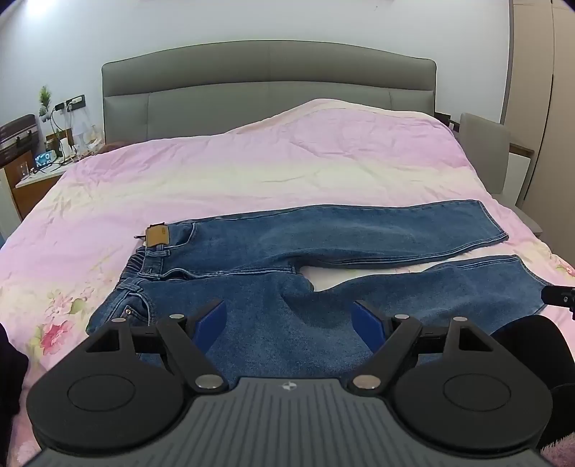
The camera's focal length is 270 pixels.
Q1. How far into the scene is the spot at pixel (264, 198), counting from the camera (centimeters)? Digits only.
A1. 63.6

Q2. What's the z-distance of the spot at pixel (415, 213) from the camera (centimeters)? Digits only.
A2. 59.9

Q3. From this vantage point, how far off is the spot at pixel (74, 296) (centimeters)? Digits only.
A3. 34.4

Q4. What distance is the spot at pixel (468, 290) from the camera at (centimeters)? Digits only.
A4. 38.5

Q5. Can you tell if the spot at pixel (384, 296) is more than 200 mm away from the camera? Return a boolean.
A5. True

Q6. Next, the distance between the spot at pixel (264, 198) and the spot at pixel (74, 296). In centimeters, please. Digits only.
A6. 46.9

